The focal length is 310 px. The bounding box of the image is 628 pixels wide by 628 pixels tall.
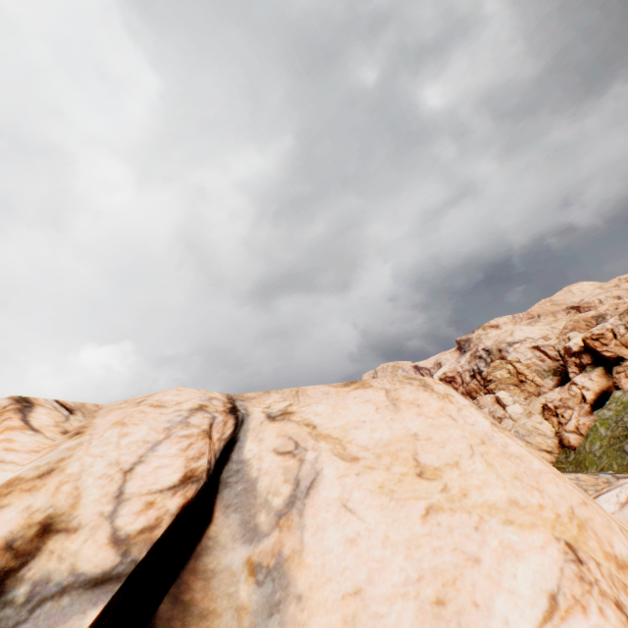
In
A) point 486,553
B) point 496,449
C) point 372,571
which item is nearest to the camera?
point 372,571

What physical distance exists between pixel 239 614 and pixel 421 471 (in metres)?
3.90

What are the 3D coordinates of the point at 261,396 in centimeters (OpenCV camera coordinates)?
(-138, 218, 824)

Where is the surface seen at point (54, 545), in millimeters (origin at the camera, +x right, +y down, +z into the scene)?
(-2935, 2613, 3551)

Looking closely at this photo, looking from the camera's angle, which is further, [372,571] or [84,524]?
[372,571]

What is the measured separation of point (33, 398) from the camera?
574cm

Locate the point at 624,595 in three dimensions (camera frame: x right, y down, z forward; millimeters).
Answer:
(4725, 4277, 4777)

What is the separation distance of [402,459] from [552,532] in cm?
265

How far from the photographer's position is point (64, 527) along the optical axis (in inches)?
147

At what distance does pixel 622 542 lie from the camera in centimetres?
557

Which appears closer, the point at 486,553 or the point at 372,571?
the point at 372,571

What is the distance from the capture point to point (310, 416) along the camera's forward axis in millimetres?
7488

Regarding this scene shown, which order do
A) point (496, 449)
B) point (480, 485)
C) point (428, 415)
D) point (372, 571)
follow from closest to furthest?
point (372, 571)
point (480, 485)
point (496, 449)
point (428, 415)

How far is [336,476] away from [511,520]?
316cm

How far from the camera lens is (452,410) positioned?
8.61m

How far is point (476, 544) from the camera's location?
5.17 metres

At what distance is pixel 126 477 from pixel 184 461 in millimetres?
828

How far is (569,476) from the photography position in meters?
10.9

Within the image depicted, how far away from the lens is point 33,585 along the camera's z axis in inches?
126

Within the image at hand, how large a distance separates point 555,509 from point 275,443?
17.9 feet

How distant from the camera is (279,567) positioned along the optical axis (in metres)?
4.71

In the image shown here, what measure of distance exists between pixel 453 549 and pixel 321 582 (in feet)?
7.26

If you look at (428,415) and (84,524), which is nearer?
(84,524)
